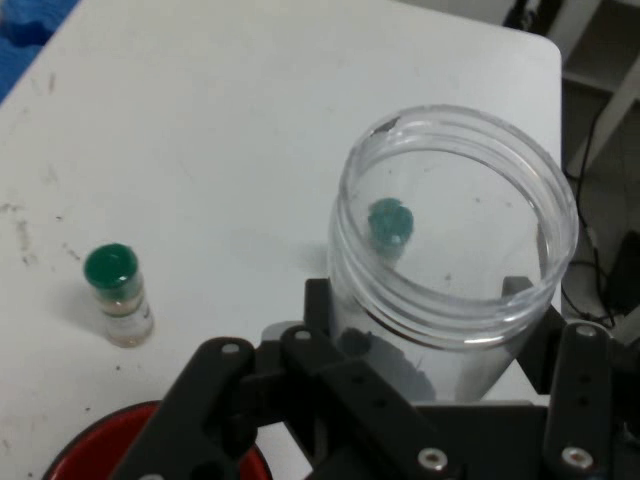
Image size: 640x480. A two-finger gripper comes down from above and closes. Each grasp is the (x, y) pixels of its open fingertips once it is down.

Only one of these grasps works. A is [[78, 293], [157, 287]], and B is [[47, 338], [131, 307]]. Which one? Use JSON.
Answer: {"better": "A", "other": "finger_hits_object"}

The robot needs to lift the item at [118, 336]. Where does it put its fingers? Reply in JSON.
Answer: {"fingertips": [[78, 300], [157, 272]]}

